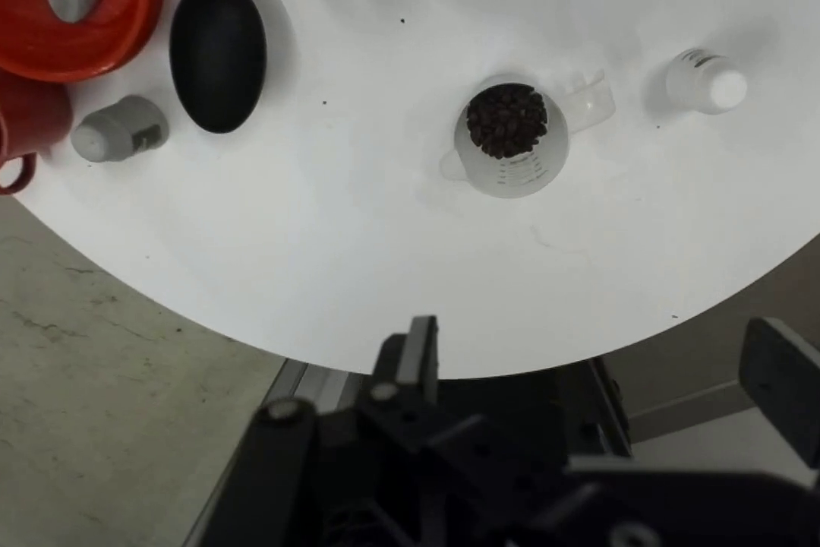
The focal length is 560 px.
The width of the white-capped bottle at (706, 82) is 4.5 centimeters.
